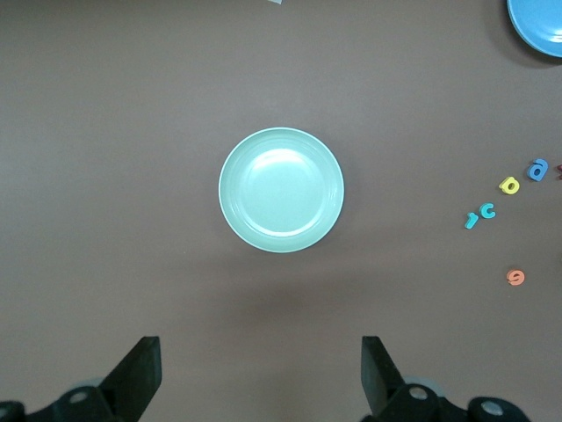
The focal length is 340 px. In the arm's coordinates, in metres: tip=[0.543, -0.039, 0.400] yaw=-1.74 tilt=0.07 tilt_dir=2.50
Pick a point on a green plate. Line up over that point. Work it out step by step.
Green plate: pixel (281, 190)
Going straight down, the gripper lands at: (285, 215)
Error right in the picture ≈ -0.006 m
Error up in the picture ≈ 0.041 m
Picture right, in the arm's axes = (cos(yaw), sin(yaw)) = (cos(-1.74), sin(-1.74)) = (-0.168, -0.986)
Picture up, in the arm's axes = (-sin(yaw), cos(yaw)) = (0.986, -0.168)
Move = error right × picture right + error up × picture up = -0.006 × (-0.168, -0.986) + 0.041 × (0.986, -0.168) = (0.041, -0.001) m
New position = tip + move = (0.543, -0.039) + (0.041, -0.001) = (0.584, -0.040) m
Length of the move = √(0.041² + (-0.001)²) = 0.041 m
Lined up already (within 0.02 m)? 0.041 ≥ 0.02, so no
